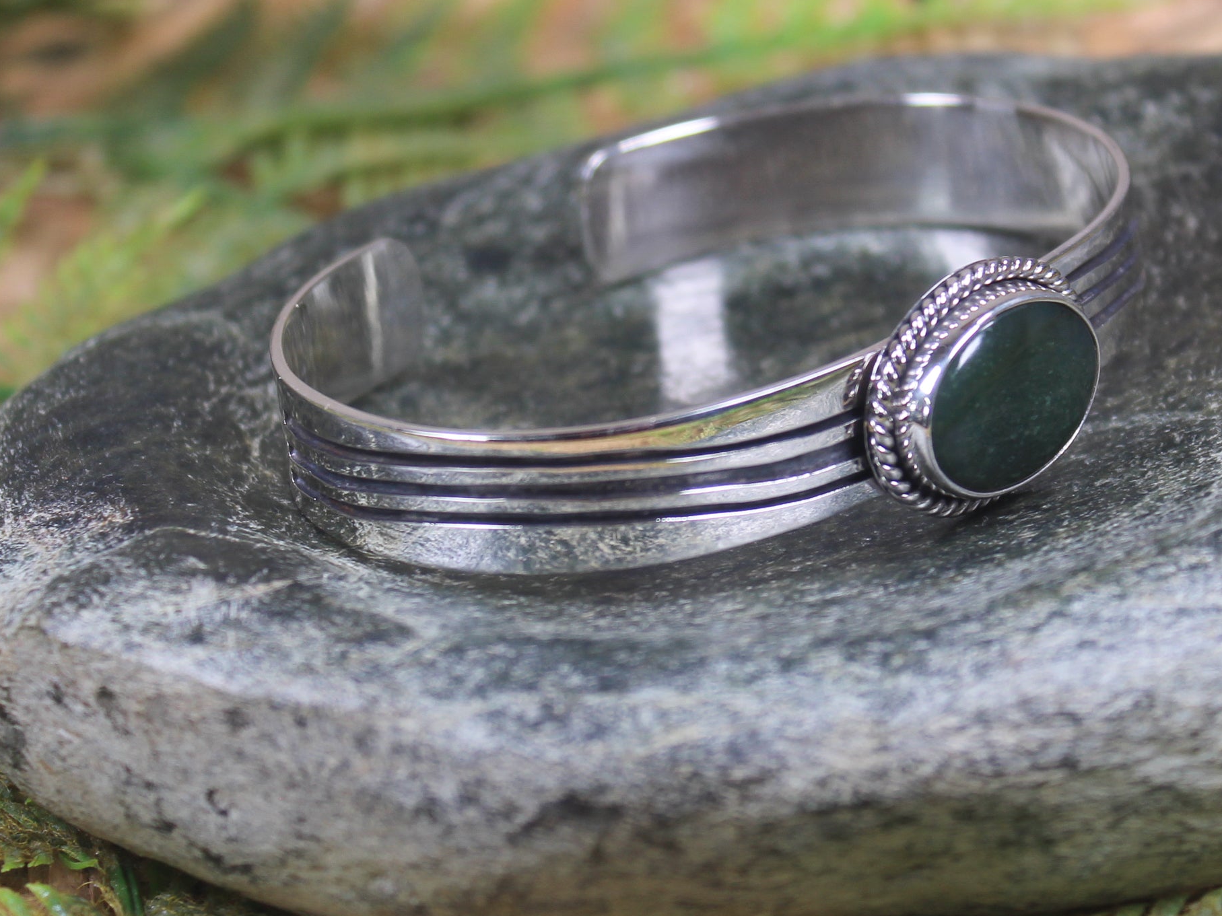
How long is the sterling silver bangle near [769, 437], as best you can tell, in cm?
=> 5.8 centimeters
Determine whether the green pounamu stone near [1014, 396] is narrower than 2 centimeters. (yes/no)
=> yes
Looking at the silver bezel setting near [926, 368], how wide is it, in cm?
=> 1.4 centimeters
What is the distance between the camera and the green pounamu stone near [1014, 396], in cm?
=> 15.8 centimeters
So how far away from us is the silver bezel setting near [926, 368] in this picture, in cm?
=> 15.8 centimeters
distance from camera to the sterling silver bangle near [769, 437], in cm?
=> 15.8 centimeters
